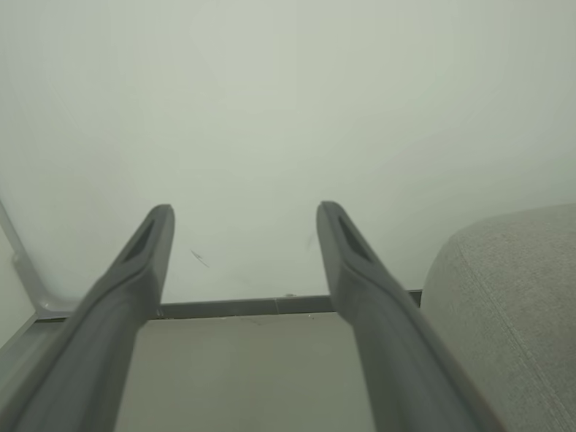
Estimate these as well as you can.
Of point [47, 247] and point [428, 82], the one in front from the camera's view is point [428, 82].
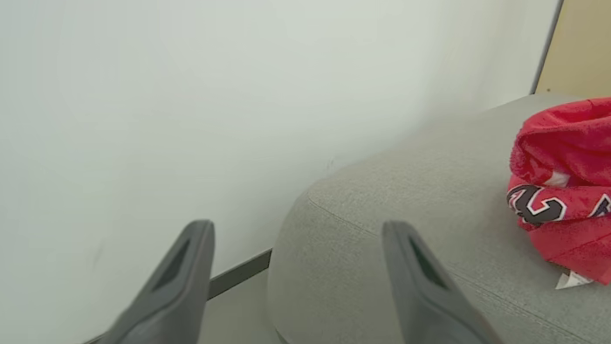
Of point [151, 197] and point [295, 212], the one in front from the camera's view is point [295, 212].
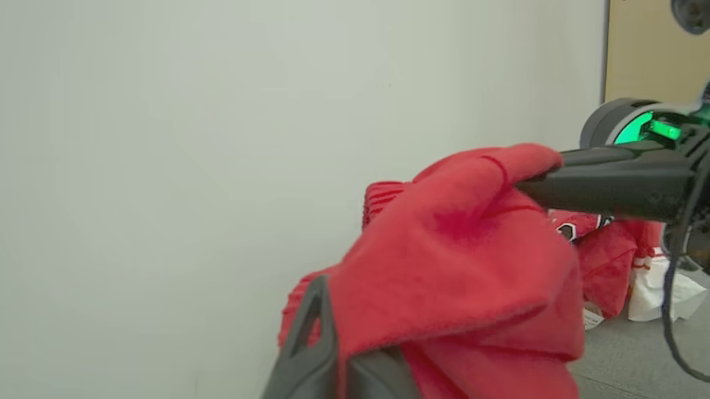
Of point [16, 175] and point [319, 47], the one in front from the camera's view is point [16, 175].
